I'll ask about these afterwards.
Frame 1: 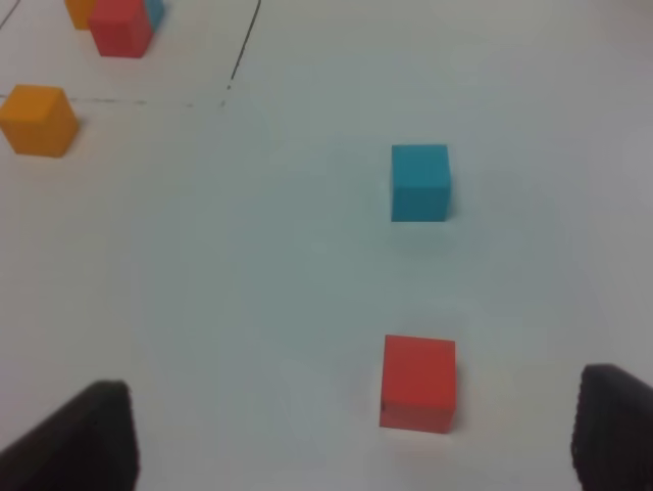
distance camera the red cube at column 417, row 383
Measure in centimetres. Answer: Its depth is about 33.2 cm.
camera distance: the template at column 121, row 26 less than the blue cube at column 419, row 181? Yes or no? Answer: No
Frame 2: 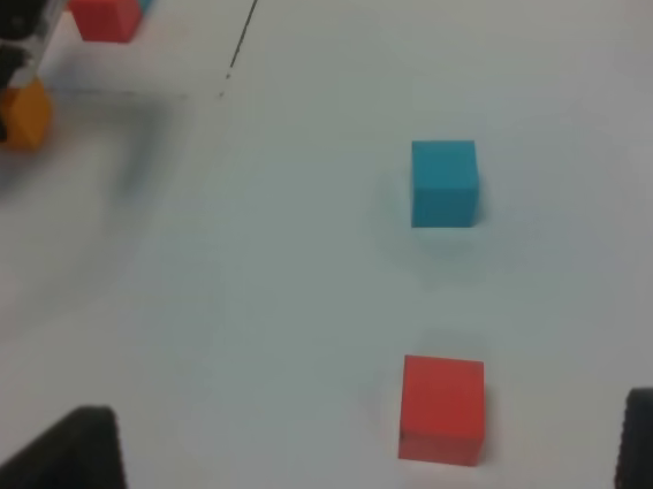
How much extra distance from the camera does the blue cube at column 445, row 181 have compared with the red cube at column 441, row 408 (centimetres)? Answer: Something like 9.5 cm.
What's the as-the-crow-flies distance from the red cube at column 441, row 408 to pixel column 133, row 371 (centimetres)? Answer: Around 16.7 cm.
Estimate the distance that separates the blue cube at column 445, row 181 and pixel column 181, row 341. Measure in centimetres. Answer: It's about 18.2 cm.
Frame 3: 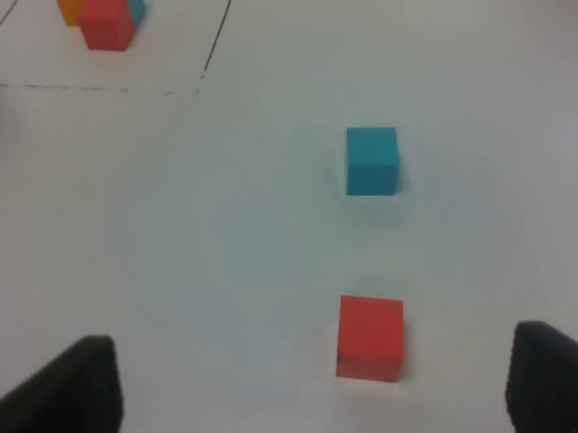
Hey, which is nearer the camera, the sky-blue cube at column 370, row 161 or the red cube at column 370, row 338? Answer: The closer one is the red cube.
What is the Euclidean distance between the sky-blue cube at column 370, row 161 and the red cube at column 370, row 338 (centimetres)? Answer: approx 14.9 cm
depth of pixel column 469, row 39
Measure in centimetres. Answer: About 58.5 cm.
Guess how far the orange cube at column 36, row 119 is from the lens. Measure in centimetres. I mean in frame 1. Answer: Somewhere near 46.3 cm.
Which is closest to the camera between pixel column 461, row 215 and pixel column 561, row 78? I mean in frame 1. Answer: pixel column 461, row 215
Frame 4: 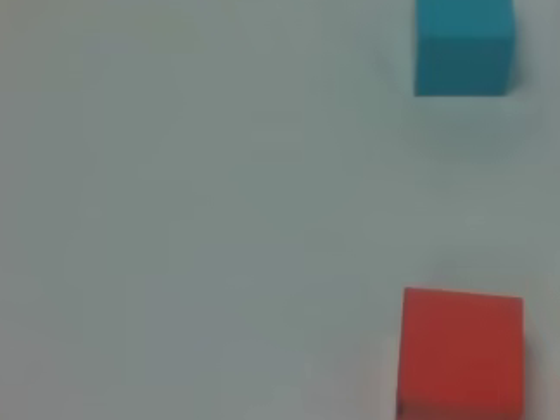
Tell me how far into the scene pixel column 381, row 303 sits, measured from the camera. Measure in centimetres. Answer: About 38.8 cm from the camera.
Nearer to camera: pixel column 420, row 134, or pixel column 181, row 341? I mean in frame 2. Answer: Pixel column 181, row 341 is nearer the lens.
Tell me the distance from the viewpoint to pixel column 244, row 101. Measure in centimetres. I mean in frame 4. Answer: The depth is 44.2 cm.
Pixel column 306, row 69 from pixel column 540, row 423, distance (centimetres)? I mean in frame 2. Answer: About 31.9 cm, straight-line.
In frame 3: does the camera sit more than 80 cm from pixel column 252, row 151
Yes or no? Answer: No
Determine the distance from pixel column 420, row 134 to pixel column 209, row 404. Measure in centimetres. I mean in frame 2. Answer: About 24.4 cm, straight-line.
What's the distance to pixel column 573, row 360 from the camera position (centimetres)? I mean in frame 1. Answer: 38.2 cm from the camera.
